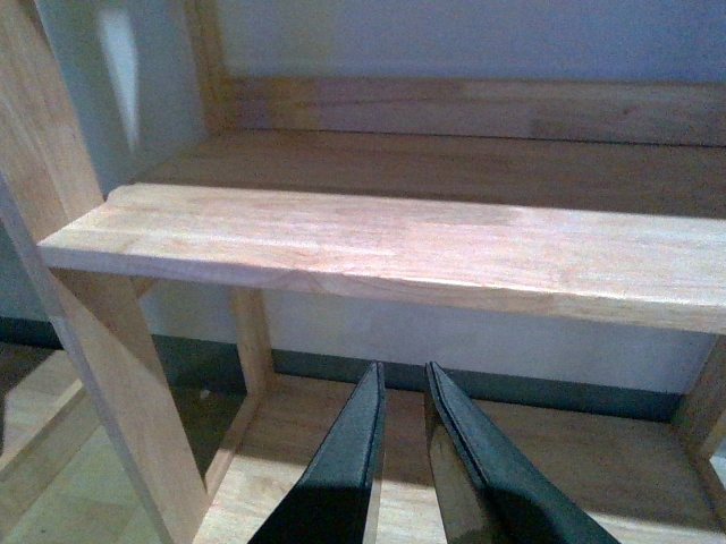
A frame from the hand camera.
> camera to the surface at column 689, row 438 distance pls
0.620 metres or so.
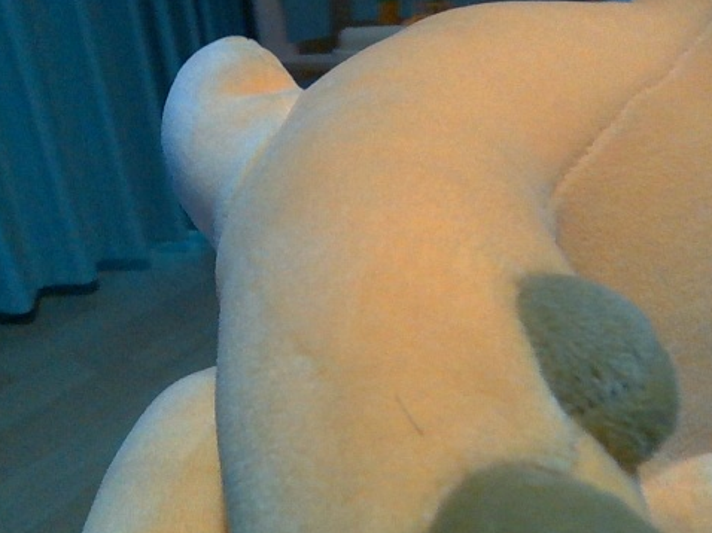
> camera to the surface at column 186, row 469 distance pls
0.095 metres or so.
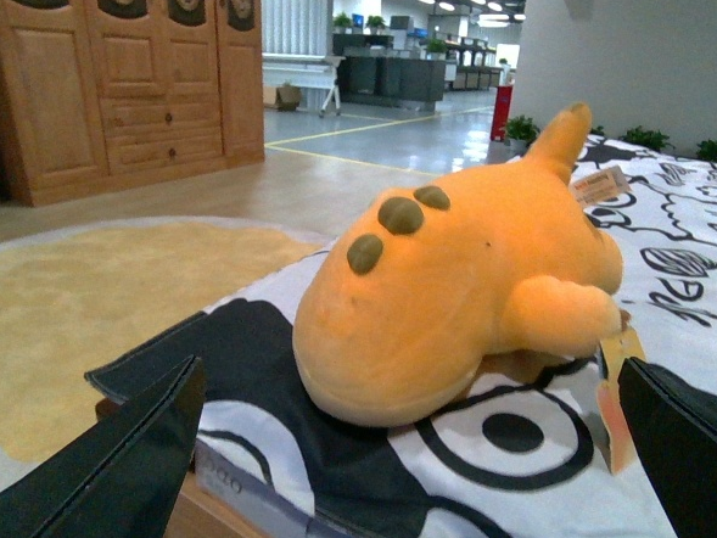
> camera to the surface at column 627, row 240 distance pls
0.592 metres or so.
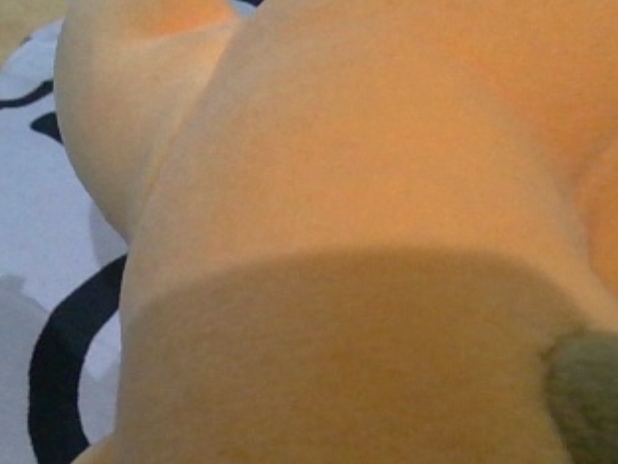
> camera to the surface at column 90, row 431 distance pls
0.159 metres or so.
